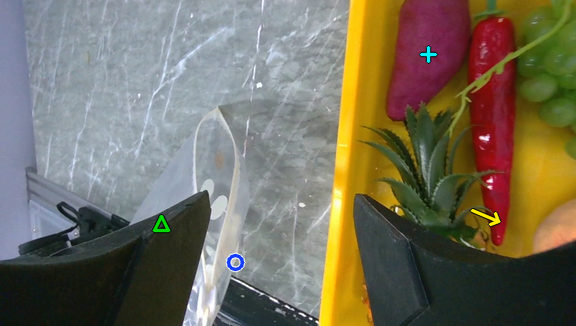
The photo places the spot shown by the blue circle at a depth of 39.4 centimeters.
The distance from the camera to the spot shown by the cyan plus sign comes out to 21.1 centimeters.
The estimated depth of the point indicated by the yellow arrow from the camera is 21.1 centimeters.
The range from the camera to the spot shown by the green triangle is 9.9 centimeters.
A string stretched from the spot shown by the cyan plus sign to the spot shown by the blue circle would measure 33.1 centimeters.
